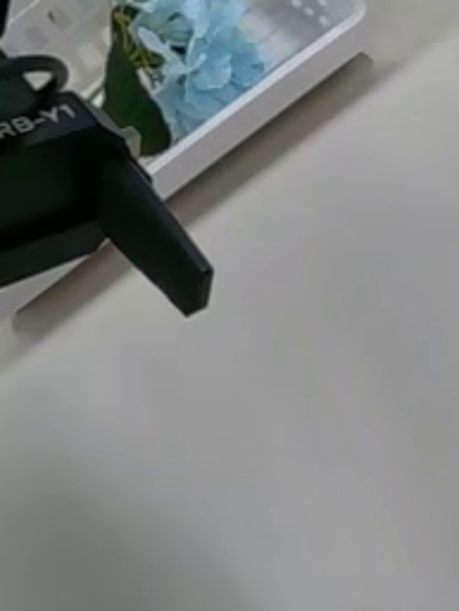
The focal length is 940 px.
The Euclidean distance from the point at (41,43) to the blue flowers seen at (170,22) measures 19.2cm.
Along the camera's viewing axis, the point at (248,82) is 64.4cm out.
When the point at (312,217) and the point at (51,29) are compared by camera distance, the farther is the point at (51,29).
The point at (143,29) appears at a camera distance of 62.0cm.
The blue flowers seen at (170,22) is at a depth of 63.5cm.
